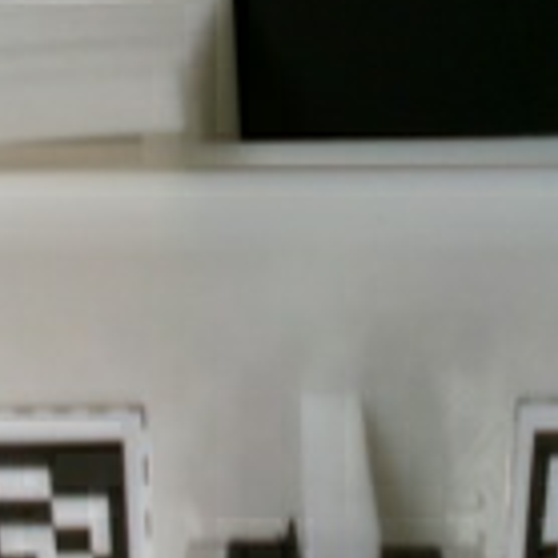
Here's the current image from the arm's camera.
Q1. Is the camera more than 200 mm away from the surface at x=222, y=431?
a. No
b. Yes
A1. a. No

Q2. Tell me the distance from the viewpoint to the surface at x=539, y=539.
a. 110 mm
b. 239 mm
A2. a. 110 mm

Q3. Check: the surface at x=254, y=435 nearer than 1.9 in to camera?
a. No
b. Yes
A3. a. No

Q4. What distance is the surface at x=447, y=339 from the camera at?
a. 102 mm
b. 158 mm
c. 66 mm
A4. a. 102 mm

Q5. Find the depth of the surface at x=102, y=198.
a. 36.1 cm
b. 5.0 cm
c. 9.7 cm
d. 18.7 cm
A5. c. 9.7 cm

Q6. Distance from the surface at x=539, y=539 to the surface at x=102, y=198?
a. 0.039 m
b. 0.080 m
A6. b. 0.080 m

